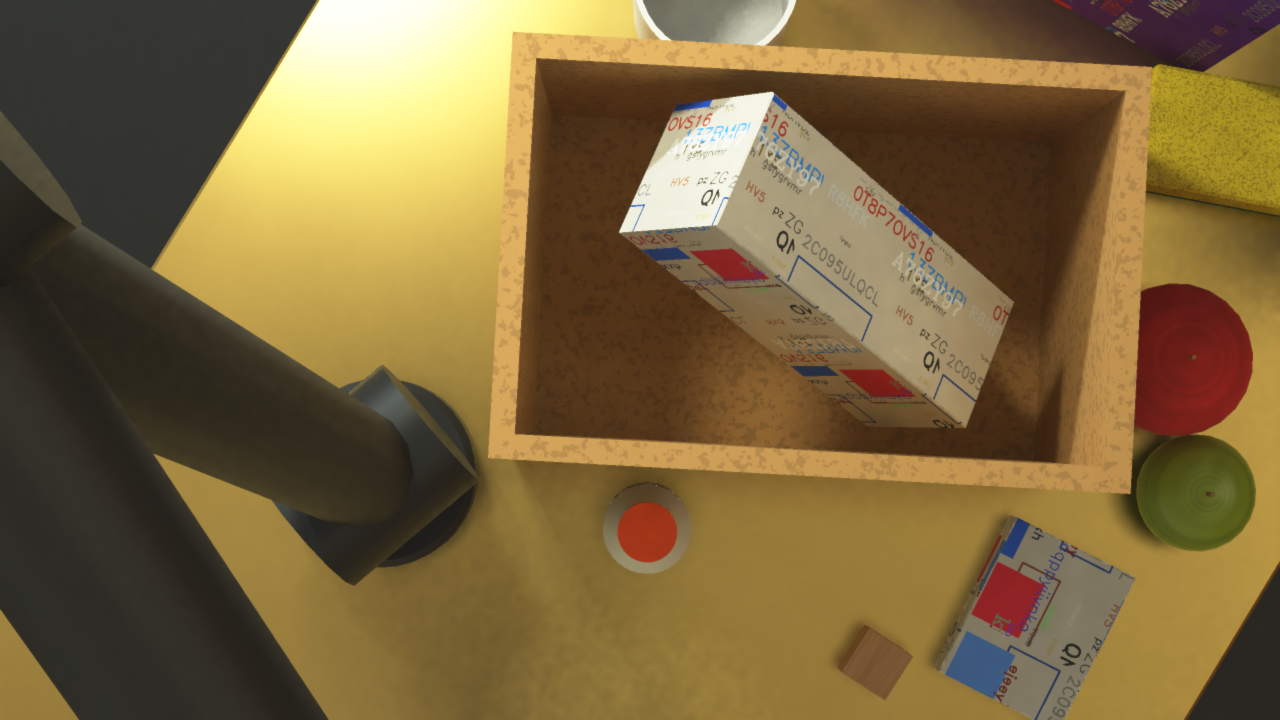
[request] Need depth of the block at <875, 662> from the camera.
[A] 0.6 m [B] 1.4 m [C] 0.9 m
[reply] [B]
[request] The box at <1034, 622> vs point <273, 362>: is the first one nearer the camera?
[A] Yes [B] No
[reply] [B]
[request] Please tell me the depth of the bottle at <646, 528> as seen from the camera.
[A] 0.9 m [B] 1.8 m [C] 1.3 m
[reply] [C]
[request] How far do you reckon the box at <1034, 622> is from the block at <875, 662>? No need to be exact.
[reply] 0.1 m.
[request] How far away does point <60, 704> sit from the point where this was shot?
[A] 2.5 m [B] 1.4 m [C] 0.4 m [D] 0.8 m
[reply] [B]
[request] What's the straight distance from the bottle at <646, 528> over to point <273, 362>?
[A] 0.2 m [B] 0.5 m [C] 0.8 m [D] 0.3 m
[reply] [D]
[request] Give me the depth of point <255, 275>.
[A] 2.2 m [B] 1.4 m
[reply] [B]
[request] So how far away from us is point <957, 214> in this picture?
[A] 0.9 m [B] 1.4 m [C] 0.4 m [D] 0.6 m
[reply] [B]
